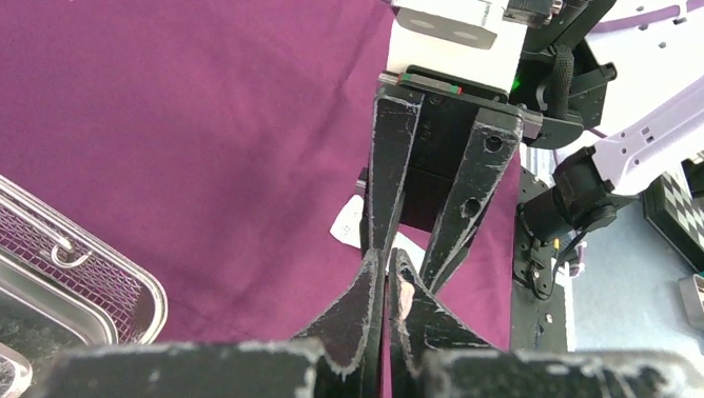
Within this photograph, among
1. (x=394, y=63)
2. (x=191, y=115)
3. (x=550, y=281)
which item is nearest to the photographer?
(x=394, y=63)

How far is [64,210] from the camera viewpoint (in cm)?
34.0

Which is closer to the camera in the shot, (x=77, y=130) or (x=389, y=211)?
(x=389, y=211)

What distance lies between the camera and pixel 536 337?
1.695ft

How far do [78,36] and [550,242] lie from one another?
1.902 ft

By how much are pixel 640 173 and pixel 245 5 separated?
0.48m

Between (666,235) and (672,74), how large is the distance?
0.64 meters

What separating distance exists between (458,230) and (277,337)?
215 millimetres

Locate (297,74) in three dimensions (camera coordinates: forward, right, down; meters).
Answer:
(0.526, -0.060, -0.142)

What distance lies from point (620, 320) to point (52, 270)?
0.67 metres

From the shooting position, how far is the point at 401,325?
0.276ft

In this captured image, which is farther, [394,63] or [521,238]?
[521,238]

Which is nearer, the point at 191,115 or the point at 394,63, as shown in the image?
the point at 394,63

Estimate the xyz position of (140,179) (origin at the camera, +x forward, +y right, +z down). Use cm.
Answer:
(37.7, -16.7, -1.6)

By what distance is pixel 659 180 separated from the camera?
0.83 metres

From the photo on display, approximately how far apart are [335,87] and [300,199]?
0.17 metres

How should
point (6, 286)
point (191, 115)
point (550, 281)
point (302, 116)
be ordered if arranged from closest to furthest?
1. point (6, 286)
2. point (191, 115)
3. point (302, 116)
4. point (550, 281)

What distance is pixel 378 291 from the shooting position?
0.347 ft

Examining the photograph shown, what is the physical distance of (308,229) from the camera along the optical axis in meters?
0.43

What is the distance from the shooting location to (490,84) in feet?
0.67

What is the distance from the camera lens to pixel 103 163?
36.9cm

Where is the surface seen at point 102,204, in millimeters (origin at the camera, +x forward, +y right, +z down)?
(353, -183, 4)

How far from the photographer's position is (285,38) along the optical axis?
545 mm
